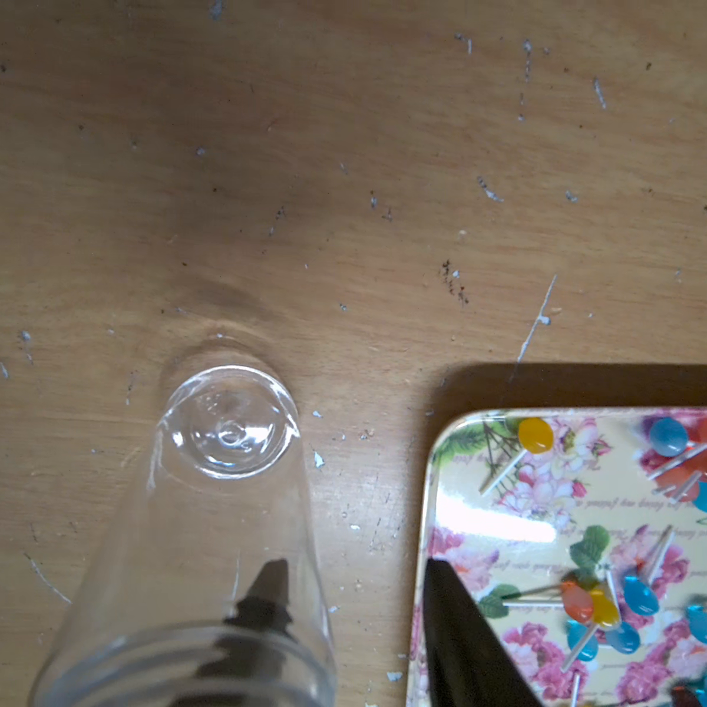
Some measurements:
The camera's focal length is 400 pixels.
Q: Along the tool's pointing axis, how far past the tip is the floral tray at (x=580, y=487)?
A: 7.7 centimeters
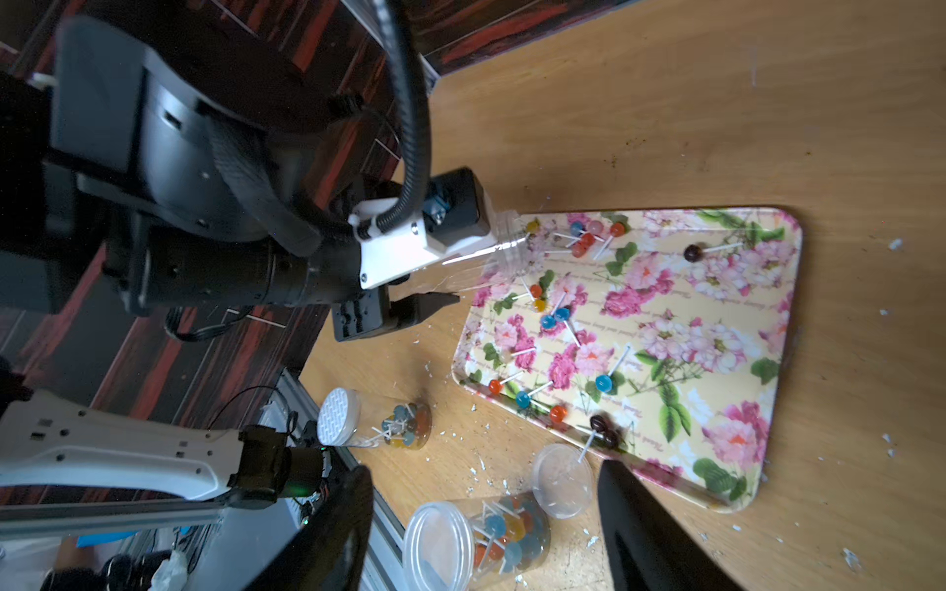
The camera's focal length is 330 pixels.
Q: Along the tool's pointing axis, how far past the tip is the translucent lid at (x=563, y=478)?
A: 13.0 centimeters
